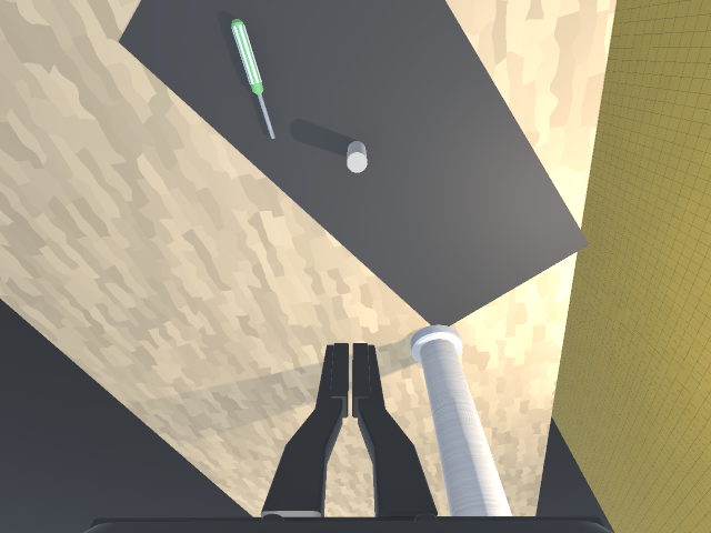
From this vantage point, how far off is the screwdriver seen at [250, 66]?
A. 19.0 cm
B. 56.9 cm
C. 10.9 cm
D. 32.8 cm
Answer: D
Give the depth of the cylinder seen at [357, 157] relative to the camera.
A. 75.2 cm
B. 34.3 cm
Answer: B
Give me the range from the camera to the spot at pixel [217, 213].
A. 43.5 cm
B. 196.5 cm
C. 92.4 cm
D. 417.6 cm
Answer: A
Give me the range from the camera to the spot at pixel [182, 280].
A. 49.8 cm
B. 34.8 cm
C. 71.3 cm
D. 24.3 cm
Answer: A
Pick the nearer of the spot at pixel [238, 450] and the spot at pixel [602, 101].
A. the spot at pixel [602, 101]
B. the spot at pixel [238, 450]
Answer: A
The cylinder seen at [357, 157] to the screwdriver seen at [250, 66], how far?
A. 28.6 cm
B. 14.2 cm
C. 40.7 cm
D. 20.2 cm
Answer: B
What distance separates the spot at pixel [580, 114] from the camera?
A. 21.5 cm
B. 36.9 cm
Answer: B
